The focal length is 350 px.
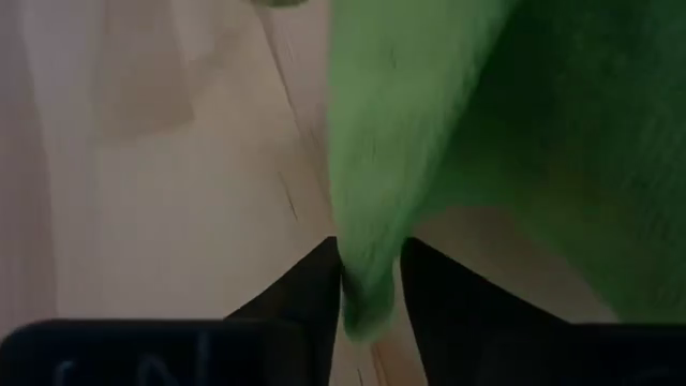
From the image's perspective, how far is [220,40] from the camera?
0.188 m

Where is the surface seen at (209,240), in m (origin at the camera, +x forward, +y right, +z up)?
(0.144, -0.057, -0.018)

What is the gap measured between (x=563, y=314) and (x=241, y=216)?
141 mm

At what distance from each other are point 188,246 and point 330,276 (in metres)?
0.086

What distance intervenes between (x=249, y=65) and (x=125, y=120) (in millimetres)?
66

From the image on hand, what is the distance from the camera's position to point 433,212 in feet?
0.502

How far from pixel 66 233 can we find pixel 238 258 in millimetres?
71

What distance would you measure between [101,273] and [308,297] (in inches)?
4.45

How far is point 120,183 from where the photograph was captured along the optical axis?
0.151 metres

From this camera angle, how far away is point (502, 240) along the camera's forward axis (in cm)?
15.3

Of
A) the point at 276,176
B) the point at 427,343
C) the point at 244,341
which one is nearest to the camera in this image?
the point at 244,341

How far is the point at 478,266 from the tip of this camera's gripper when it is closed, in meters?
0.062

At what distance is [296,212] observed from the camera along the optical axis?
0.152m

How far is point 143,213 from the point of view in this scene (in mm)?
146

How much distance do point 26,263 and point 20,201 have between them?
29 mm

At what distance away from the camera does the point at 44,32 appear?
181 mm

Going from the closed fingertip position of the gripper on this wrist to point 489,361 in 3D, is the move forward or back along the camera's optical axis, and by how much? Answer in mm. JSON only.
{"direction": "back", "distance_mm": 50}

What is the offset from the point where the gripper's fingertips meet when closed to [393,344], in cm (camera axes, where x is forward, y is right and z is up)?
(2.3, 0.8, -3.8)

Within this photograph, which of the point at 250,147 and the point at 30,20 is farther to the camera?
the point at 30,20

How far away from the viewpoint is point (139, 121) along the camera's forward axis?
164mm

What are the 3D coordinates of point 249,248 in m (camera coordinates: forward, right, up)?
(0.144, -0.040, -0.021)

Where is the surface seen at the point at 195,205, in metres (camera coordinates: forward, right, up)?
(0.150, -0.065, -0.004)

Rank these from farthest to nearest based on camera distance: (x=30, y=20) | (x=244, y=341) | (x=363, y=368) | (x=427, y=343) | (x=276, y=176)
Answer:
(x=30, y=20)
(x=276, y=176)
(x=363, y=368)
(x=427, y=343)
(x=244, y=341)

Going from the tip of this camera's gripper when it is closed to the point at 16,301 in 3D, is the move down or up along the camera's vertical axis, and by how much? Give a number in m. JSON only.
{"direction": "down", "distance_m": 0.021}

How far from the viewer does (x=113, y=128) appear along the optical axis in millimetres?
162

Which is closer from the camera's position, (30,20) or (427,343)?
(427,343)

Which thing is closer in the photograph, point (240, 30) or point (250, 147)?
point (250, 147)
